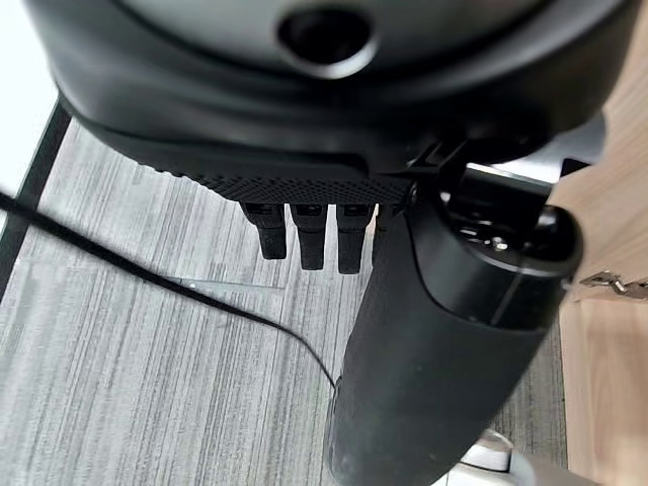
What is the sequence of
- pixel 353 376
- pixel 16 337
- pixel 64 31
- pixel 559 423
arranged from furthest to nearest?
pixel 16 337
pixel 559 423
pixel 353 376
pixel 64 31

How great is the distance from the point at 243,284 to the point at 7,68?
0.70 metres

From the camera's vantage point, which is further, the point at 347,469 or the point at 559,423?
the point at 559,423

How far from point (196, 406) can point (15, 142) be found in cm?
70.5

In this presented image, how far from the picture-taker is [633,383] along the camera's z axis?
16.91 inches

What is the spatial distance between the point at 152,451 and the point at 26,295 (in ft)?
1.38

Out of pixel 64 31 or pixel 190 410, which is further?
pixel 190 410

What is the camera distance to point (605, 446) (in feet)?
1.39

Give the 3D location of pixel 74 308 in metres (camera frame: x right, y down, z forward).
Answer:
(-0.526, 0.106, 0.611)

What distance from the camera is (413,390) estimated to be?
6.8 cm

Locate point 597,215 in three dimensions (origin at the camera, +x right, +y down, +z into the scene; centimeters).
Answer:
(26.4, -4.1, 31.5)

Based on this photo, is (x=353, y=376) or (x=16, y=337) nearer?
(x=353, y=376)

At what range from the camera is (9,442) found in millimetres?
552

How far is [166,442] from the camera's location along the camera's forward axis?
0.53 meters

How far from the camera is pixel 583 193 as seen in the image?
0.980 feet

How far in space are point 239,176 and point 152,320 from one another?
0.64 m

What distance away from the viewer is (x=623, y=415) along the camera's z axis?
421 mm

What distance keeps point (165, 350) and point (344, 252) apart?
0.56 meters

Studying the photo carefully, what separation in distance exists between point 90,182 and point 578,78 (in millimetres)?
890

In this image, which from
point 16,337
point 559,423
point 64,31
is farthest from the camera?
point 16,337

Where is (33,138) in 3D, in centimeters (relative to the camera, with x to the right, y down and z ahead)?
(-70.9, -27.1, 70.6)

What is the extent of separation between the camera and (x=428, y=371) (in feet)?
0.21

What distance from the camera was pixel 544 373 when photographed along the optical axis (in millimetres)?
506
